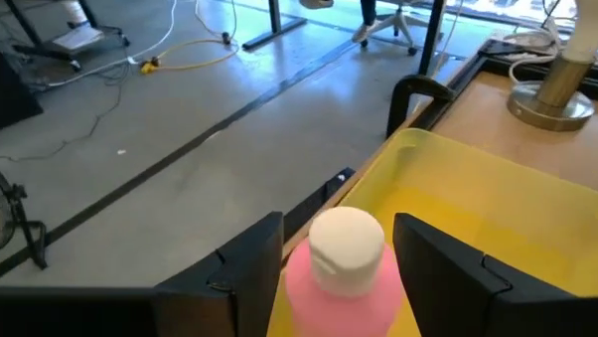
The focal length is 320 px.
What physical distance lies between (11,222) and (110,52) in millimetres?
1964

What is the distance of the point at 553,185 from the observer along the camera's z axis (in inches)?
10.14

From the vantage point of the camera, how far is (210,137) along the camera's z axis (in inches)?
73.13

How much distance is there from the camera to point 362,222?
0.370 ft

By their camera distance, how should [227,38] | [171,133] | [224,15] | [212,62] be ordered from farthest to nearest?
[224,15] → [227,38] → [212,62] → [171,133]

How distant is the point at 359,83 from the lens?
2207 mm

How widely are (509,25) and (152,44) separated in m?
3.054

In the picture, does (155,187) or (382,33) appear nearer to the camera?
(155,187)

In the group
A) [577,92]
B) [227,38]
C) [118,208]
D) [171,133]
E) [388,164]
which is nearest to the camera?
[388,164]

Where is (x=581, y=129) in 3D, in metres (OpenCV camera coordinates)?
(0.367, -0.050, 0.403)

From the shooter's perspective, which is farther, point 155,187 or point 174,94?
point 174,94

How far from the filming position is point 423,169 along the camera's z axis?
32.6cm

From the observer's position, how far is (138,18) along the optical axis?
10.781 feet

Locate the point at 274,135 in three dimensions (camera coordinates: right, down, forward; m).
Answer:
(-0.137, -0.186, 1.837)

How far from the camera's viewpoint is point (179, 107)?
2.099m

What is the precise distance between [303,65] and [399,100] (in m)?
2.072

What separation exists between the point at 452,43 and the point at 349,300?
2876 millimetres

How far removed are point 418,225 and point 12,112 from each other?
2650mm

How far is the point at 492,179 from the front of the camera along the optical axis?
28.8 centimetres

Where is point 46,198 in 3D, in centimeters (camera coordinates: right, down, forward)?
(-122.1, 14.4, 157.1)

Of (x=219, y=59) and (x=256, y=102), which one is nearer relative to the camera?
(x=256, y=102)

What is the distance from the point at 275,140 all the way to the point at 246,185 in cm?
35.8

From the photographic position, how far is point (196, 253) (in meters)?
1.307
